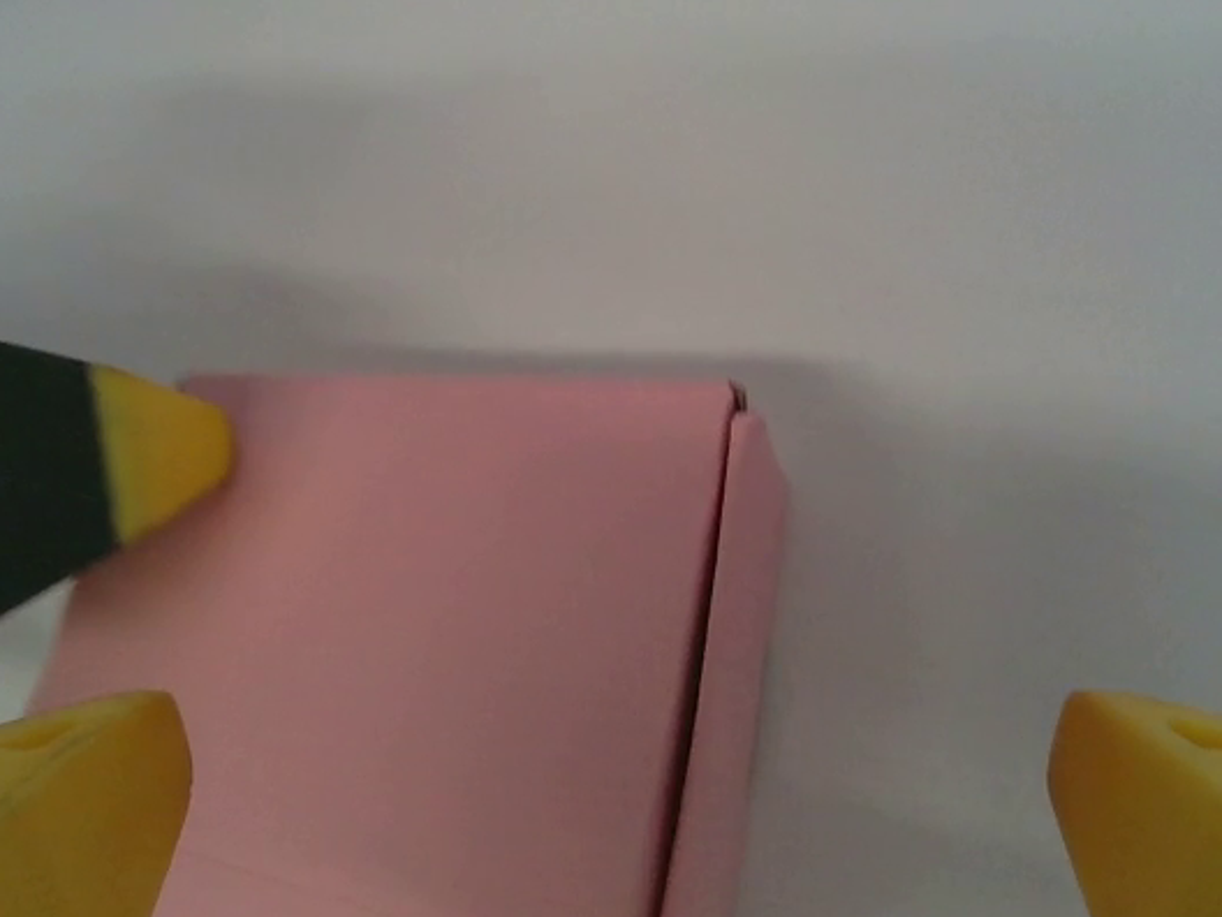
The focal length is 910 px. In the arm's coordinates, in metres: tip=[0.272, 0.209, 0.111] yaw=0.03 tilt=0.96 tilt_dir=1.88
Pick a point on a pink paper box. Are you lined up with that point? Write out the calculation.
Pink paper box: pixel (459, 631)
Where the gripper would land if lowered vertically: (814, 775)
Offset right in the picture ≈ -0.055 m
Offset up in the picture ≈ 0.025 m
Picture right, in the arm's axes = (cos(yaw), sin(yaw)) = (cos(0.03), sin(0.03)) = (1.000, 0.030)
Picture up, in the arm's axes = (-sin(yaw), cos(yaw)) = (-0.030, 1.000)
Move = offset right × picture right + offset up × picture up = -0.055 × (1.000, 0.030) + 0.025 × (-0.030, 1.000) = (-0.056, 0.023) m
Goal = tip + move = (0.272, 0.209) + (-0.056, 0.023) = (0.216, 0.232) m
Length of the move = √((-0.056)² + 0.023²) = 0.061 m
Lined up (within 0.02 m)? 0.061 ≥ 0.02, so no
